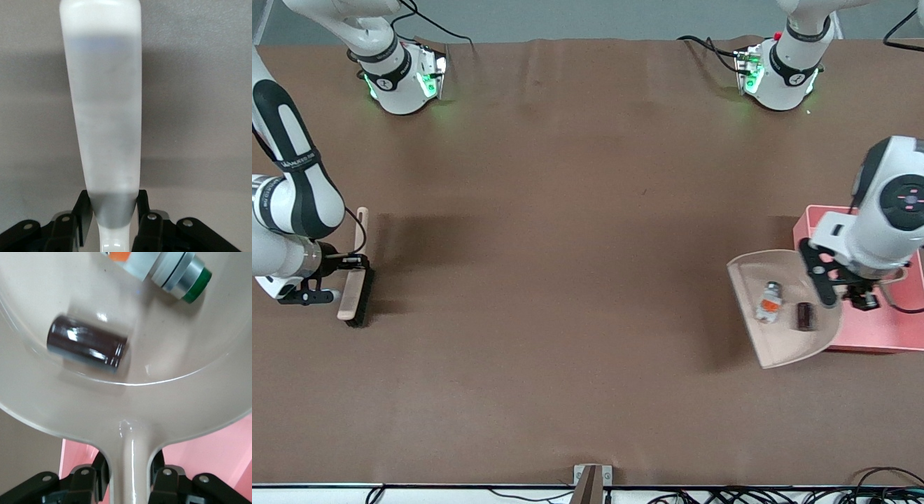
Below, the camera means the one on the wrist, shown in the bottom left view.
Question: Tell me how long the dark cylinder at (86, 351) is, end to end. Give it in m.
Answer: 0.057 m.

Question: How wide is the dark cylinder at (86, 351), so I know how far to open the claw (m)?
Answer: 0.028 m.

